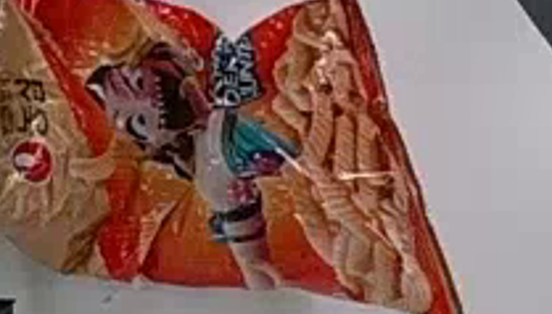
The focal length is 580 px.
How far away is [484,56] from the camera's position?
432 mm

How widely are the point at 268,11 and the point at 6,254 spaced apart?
0.218 m

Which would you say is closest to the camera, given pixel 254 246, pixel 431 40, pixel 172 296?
pixel 254 246

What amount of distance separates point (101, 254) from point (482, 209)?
0.747 feet

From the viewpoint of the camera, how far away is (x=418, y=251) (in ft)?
0.748

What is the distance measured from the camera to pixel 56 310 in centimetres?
21.8

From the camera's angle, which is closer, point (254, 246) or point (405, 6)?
point (254, 246)

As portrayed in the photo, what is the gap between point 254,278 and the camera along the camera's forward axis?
0.708ft

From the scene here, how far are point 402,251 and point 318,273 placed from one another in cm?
3.4

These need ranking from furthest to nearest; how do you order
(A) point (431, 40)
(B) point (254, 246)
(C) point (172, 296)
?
(A) point (431, 40)
(C) point (172, 296)
(B) point (254, 246)

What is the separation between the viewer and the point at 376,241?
220 mm

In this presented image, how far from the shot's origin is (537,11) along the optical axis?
213.8 centimetres

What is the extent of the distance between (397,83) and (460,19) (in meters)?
0.110

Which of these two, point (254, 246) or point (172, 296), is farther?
point (172, 296)

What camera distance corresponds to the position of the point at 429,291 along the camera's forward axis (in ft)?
0.738

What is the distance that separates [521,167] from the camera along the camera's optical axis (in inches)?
14.90

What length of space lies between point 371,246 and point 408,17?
0.250m

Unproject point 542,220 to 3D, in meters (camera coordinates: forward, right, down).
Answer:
(0.359, 0.159, 0.038)

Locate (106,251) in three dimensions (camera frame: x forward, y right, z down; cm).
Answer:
(20.6, -6.2, 3.5)

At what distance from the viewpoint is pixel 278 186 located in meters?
0.211

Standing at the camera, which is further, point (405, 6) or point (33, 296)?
point (405, 6)

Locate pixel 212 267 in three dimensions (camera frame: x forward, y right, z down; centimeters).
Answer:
(21.3, -2.4, 4.1)
